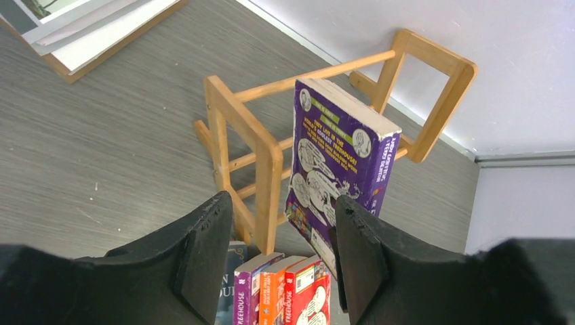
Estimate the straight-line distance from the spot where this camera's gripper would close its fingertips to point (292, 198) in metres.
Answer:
0.23

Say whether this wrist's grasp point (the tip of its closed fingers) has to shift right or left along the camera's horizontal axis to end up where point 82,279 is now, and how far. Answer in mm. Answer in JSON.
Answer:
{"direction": "left", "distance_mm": 30}

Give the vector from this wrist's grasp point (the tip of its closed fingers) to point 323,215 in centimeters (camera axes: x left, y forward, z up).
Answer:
(-4.2, 16.5, -3.7)

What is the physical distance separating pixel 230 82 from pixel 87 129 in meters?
0.22

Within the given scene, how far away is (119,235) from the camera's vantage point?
40.9cm

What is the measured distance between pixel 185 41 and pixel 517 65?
547 mm

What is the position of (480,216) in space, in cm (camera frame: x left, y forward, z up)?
(-53.8, 80.8, -14.5)

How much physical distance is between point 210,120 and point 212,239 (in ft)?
0.94

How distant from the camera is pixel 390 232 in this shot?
9.1cm

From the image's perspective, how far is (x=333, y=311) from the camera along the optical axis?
1.890ft

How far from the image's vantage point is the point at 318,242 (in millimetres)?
341

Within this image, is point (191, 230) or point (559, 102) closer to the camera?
point (191, 230)

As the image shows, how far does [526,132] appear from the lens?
2.163 ft

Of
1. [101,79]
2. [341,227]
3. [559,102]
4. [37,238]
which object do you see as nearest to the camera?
[341,227]

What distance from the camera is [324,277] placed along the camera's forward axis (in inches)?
21.06

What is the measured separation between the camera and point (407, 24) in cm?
47.3

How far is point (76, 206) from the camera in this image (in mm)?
387

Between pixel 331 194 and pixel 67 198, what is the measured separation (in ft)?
1.14

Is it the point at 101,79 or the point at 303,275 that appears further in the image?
the point at 303,275

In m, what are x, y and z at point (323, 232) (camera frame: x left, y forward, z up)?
(-0.040, 0.323, -0.075)

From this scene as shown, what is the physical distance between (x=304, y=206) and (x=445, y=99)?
0.30 meters

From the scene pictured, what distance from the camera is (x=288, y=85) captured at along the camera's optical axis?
0.41 metres

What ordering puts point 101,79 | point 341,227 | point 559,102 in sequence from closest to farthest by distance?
point 341,227 → point 101,79 → point 559,102

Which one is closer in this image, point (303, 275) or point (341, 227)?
point (341, 227)

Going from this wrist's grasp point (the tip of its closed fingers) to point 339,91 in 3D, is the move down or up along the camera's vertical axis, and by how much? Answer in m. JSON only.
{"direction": "up", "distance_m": 0.086}

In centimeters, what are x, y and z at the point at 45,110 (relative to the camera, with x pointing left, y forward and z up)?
(31.3, 37.6, 7.1)

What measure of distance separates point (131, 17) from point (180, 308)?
17.09 inches
